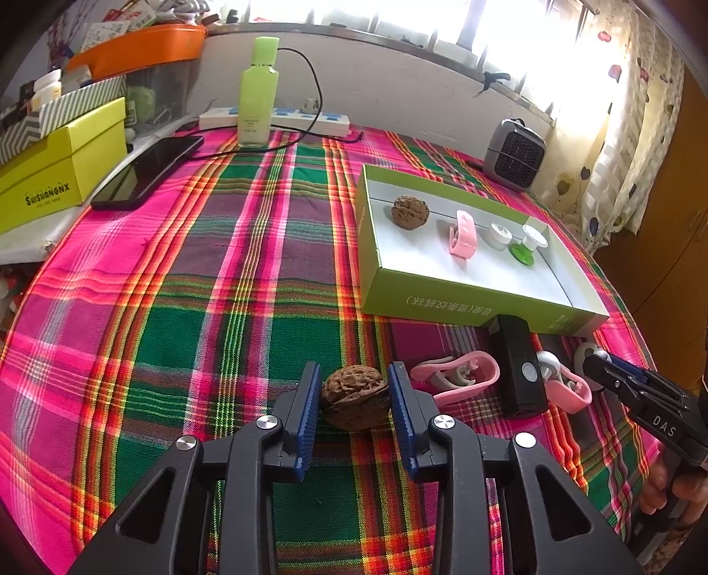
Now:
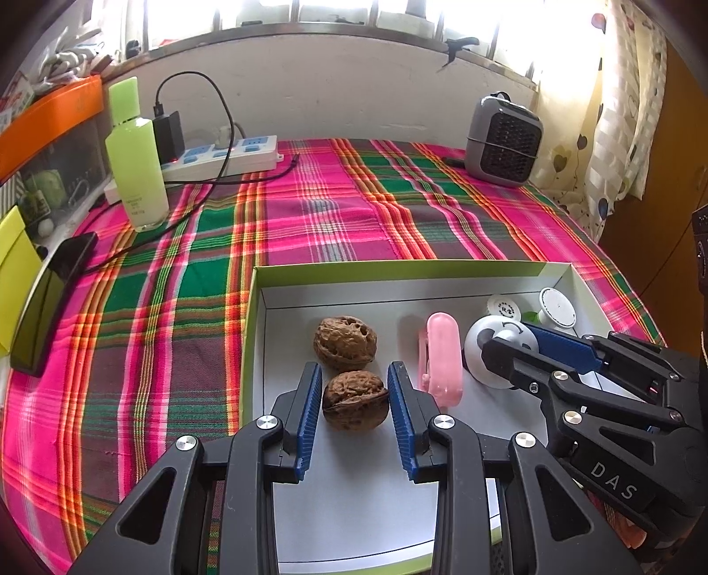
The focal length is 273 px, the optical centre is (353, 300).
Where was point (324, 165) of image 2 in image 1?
[381, 144]
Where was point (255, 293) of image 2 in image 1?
[363, 175]
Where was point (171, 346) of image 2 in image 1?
[288, 198]
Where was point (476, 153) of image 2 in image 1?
[492, 159]
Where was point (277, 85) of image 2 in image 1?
[347, 80]
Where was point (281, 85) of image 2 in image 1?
[350, 81]
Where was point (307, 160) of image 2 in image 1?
[368, 138]
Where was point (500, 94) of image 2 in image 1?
[518, 120]
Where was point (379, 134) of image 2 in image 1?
[420, 136]
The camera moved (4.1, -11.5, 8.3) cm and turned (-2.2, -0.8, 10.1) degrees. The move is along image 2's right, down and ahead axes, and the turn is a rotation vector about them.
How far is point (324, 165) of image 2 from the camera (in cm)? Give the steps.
Same point in image 1: (381, 144)
Lens distortion: too large to triangulate
Estimated depth ≈ 31.4 cm
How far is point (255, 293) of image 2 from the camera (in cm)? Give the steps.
Same point in image 1: (363, 175)
Lens distortion: too large to triangulate
Estimated depth ≈ 13.3 cm
